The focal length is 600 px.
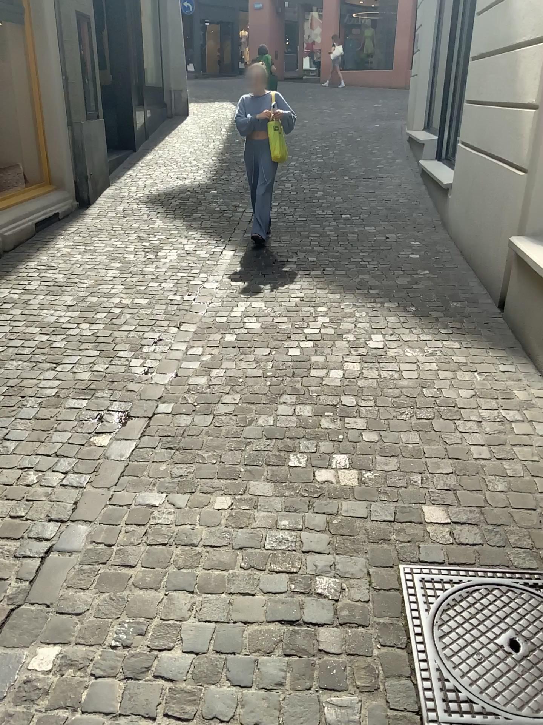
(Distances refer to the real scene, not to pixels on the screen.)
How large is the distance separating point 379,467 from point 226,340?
1574 millimetres

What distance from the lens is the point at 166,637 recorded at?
70.0 inches

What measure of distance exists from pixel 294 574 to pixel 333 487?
20.3 inches

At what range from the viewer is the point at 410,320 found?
13.3ft

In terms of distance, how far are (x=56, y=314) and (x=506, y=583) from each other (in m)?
3.37

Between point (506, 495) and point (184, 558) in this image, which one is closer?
point (184, 558)

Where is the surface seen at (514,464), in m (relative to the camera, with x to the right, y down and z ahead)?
(1.03, 0.46, 2.54)

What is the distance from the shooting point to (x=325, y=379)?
130 inches

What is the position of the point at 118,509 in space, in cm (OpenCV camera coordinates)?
(-58, 60, 232)

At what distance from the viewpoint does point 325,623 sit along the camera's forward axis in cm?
181

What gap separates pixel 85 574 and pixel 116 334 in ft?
6.92

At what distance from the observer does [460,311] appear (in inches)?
166

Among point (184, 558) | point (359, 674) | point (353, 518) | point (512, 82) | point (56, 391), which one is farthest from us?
point (512, 82)

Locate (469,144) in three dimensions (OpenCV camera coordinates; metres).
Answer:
(1.65, -1.74, 4.99)

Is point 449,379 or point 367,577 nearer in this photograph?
point 367,577

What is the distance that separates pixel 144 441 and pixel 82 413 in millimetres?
427

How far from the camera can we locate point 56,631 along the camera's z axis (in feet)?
5.94

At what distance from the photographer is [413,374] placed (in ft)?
11.0

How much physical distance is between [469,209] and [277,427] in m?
3.08

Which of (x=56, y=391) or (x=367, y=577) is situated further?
(x=56, y=391)

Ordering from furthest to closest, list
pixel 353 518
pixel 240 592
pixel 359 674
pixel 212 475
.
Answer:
pixel 212 475, pixel 353 518, pixel 240 592, pixel 359 674

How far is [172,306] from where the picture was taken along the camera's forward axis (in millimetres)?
4391

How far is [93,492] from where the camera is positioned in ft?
7.93
